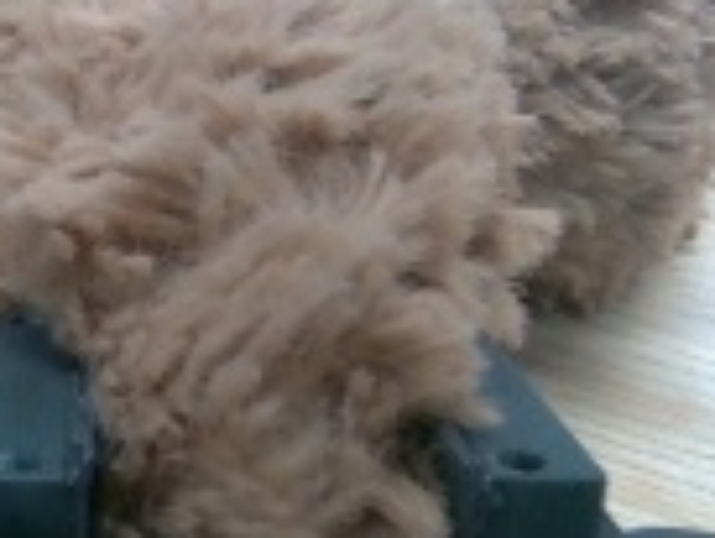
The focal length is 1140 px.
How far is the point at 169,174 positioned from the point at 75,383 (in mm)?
18

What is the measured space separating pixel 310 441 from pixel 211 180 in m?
0.022

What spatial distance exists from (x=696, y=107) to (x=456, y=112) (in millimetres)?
129

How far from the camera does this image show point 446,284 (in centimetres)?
8.7

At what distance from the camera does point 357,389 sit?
83 mm

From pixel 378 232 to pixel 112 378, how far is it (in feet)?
0.074

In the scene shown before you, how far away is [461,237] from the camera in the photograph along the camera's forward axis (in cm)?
9.1

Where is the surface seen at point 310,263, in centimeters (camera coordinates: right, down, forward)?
(-0.4, 0.0, 8.5)

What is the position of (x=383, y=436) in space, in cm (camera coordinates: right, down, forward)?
(0.2, 1.2, 8.3)

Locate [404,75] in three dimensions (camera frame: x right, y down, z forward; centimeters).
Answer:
(0.3, -1.6, 9.7)

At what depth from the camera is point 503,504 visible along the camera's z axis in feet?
0.254

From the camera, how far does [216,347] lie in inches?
3.21

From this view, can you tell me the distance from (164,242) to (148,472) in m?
0.018

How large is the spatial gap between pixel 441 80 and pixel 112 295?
0.109 feet

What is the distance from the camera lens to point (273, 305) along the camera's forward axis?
83mm

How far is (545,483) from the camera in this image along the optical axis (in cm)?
7.8

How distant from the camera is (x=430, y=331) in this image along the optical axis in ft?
0.276

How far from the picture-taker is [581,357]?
0.729ft
